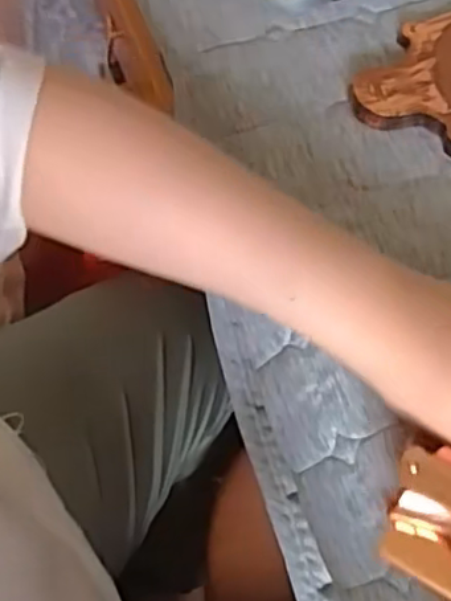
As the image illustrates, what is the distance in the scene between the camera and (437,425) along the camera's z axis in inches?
14.21

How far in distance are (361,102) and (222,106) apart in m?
0.09

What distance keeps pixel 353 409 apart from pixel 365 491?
0.04 meters

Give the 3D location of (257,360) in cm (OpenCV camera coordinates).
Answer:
(2.0, 3.5, 46.5)

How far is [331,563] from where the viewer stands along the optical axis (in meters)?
0.43

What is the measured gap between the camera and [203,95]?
0.48 metres

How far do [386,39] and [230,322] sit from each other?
219mm

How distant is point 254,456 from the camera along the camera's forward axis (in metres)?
0.54

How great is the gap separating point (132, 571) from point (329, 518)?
460 mm

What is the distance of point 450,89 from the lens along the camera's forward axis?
0.47m

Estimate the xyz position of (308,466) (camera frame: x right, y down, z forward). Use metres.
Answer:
(0.048, 0.092, 0.437)

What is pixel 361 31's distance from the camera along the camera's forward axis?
49.6 cm

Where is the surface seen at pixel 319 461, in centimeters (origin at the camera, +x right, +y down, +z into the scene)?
(5.3, 8.8, 43.1)

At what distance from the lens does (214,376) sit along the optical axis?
0.70m

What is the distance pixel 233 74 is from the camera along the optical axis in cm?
47.4

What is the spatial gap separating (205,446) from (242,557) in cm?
10.2

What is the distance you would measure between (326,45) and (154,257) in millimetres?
202

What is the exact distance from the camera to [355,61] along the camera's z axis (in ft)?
1.58
